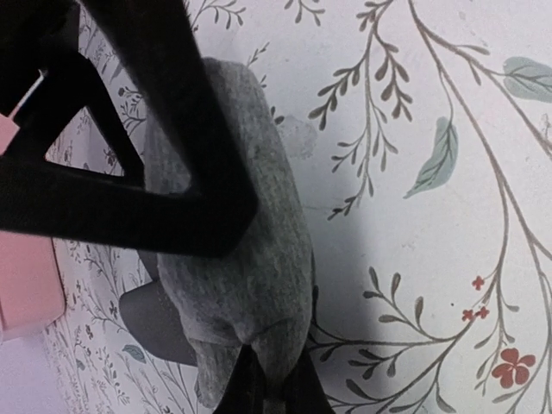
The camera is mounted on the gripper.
jaw alignment to the grey cloth at pixel (250,297) (cm; count right and down as positive)	(-0.6, -3.5)
the grey cloth at pixel (250,297) distance to camera (cm)	7.1
